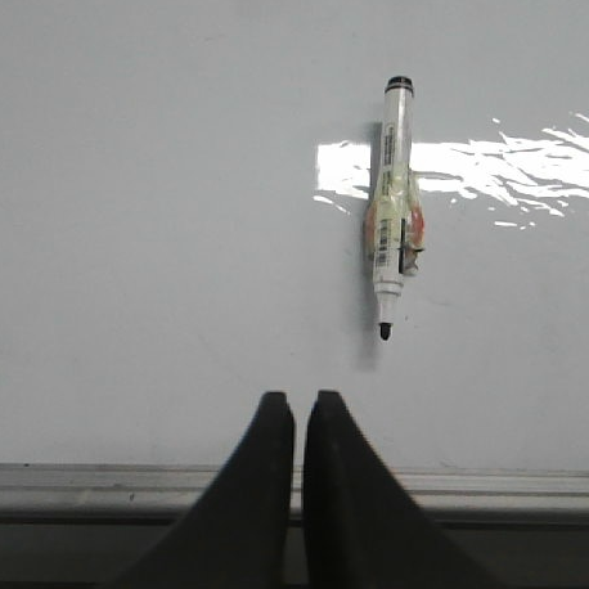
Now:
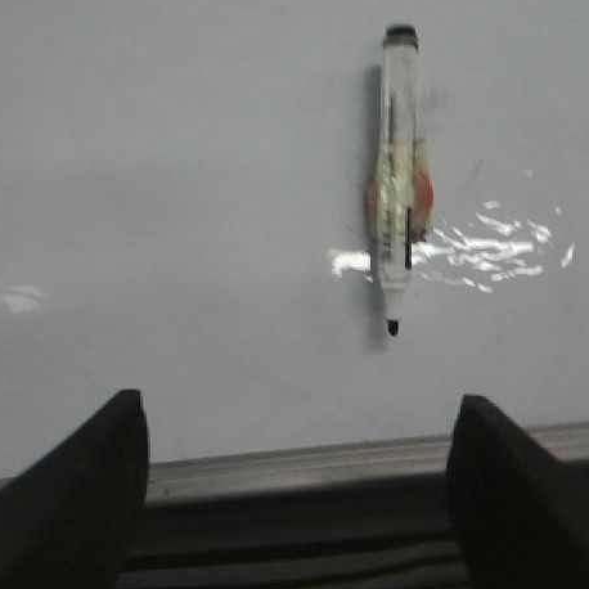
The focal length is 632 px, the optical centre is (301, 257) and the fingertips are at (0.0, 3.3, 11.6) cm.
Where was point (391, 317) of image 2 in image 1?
[383, 319]
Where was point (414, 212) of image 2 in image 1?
[408, 227]
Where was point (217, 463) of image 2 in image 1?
[191, 472]
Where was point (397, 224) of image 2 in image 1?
[392, 231]
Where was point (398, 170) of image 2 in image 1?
[394, 184]
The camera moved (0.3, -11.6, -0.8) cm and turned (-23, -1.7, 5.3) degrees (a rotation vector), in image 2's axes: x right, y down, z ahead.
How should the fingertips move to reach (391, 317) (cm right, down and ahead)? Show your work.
In image 1: (383, 319)
Lens distortion: small
Without the rotation = (383, 319) rotated by (23, 1.7, -5.3) degrees = (400, 50)
Disparity in y = 50 - 317 = -267 px
Pixels from centre = 50 - 257 = -207 px
Depth = (focal length * move down - pixels from centre * move ahead) / disparity = (632 * (-11.6) - (-207) * (-0.8)) / (-267) = (-7331.2 - 165.6) / (-267) = -7496.8 / (-267) = 28.1 cm
Right of the camera = (x - centre x) * depth / focal length = (391 - 301) * 28.1 / 632 = 4.0 cm
Down from the camera = (y - centre y) * depth / focal length = (317 - 257) * 28.1 / 632 = 2.7 cm
From the fingertips = (right, down, depth) - fingertips = (4.0, 2.7, 28.1) - (0.0, 3.3, 11.6) = (4.0, -0.6, 16.5) cm
Between the fingers? no
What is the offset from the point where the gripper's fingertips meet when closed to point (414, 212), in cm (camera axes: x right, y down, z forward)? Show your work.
In image 1: (408, 227)
Lens distortion: small
Without the rotation = (408, 227) rotated by (23, 1.7, -5.3) degrees = (424, -61)
Disparity in y = -61 - 212 = -273 px
Pixels from centre = -61 - 257 = -318 px
Depth = (focal length * move down - pixels from centre * move ahead) / disparity = (632 * (-11.6) - (-318) * (-0.8)) / (-273) = (-7331.2 - 254.4) / (-273) = -7585.6 / (-273) = 27.8 cm
Right of the camera = (x - centre x) * depth / focal length = (414 - 301) * 27.8 / 632 = 5.0 cm
Down from the camera = (y - centre y) * depth / focal length = (212 - 257) * 27.8 / 632 = -2.0 cm
From the fingertips = (right, down, depth) - fingertips = (5.0, -2.0, 27.8) - (0.0, 3.3, 11.6) = (5.0, -5.3, 16.2) cm
Between the fingers? no
